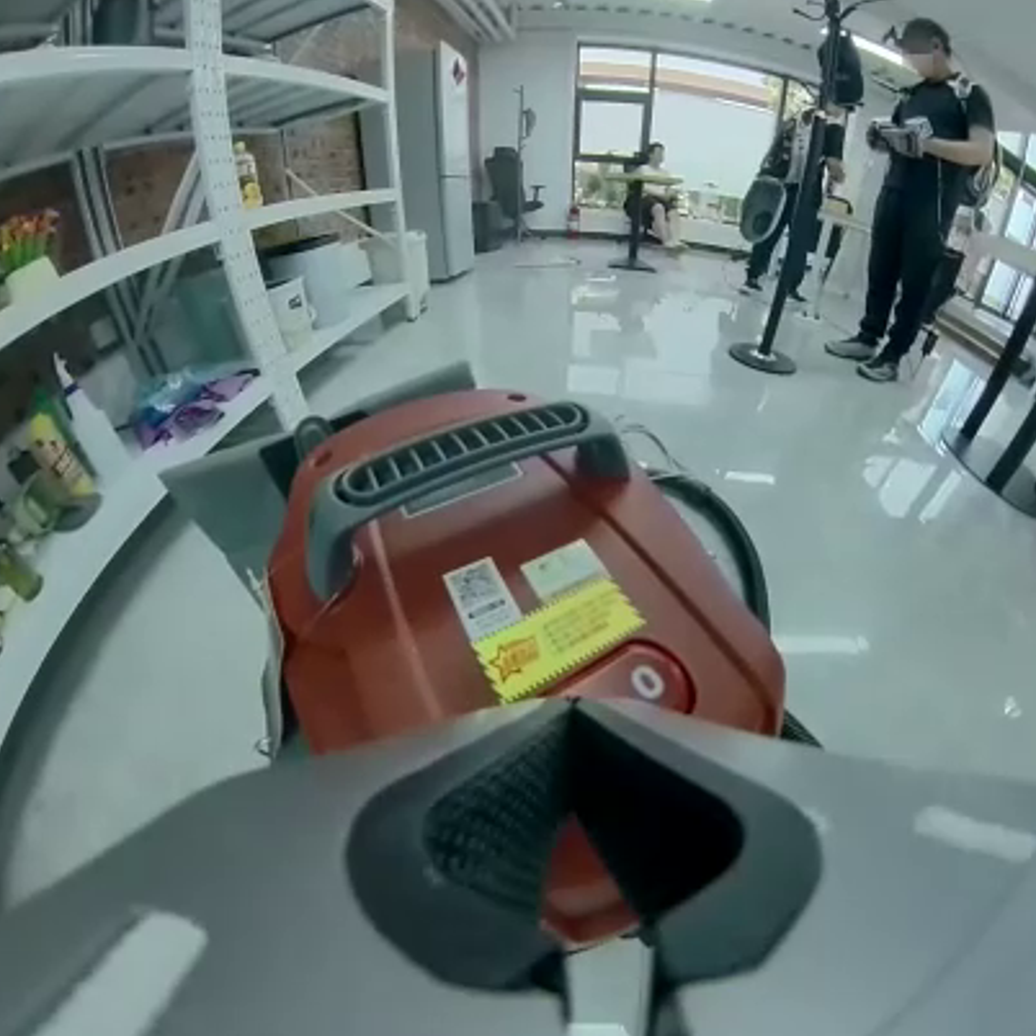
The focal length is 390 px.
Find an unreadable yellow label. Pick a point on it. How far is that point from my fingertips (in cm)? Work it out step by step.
Where the fingertips would meet: pixel (605, 703), depth: about 11.0 cm
Unreadable yellow label: pixel (557, 640), depth: about 12.7 cm
Forward = object depth - fingertip depth = 12.7 - 11.0 = 1.7 cm
Right of the fingertips: about -1.5 cm
Down from the fingertips: about -1.5 cm
Straight-line distance = sqrt(forward^2 + right^2 + down^2) = sqrt(1.7^2 + (-1.5)^2 + (-1.5)^2) = 2.7 cm
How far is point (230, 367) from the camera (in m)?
0.874
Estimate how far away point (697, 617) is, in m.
0.135
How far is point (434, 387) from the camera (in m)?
0.288
